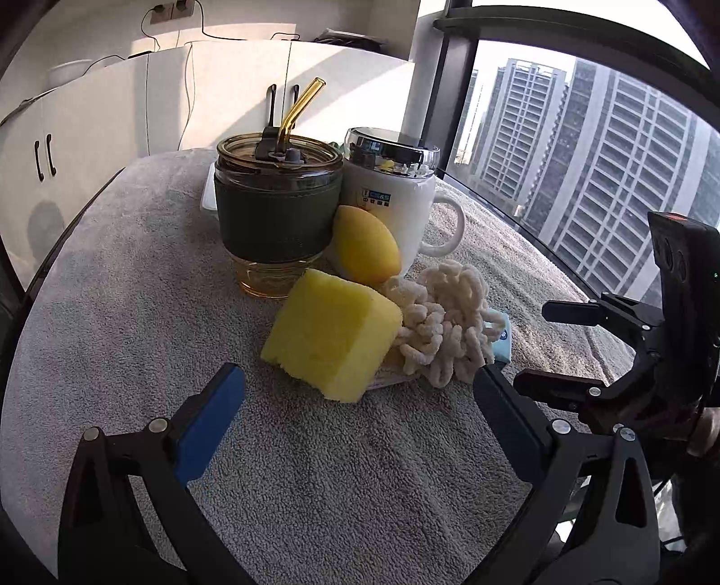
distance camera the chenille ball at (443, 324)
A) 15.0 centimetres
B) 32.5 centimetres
A
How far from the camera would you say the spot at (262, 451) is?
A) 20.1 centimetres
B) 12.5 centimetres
B
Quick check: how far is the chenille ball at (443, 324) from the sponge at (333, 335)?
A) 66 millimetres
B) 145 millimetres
A
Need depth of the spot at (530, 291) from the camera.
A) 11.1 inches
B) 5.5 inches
A
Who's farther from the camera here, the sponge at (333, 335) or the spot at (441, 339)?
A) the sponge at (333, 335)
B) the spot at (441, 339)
B
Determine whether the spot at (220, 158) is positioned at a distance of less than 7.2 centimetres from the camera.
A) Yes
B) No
B
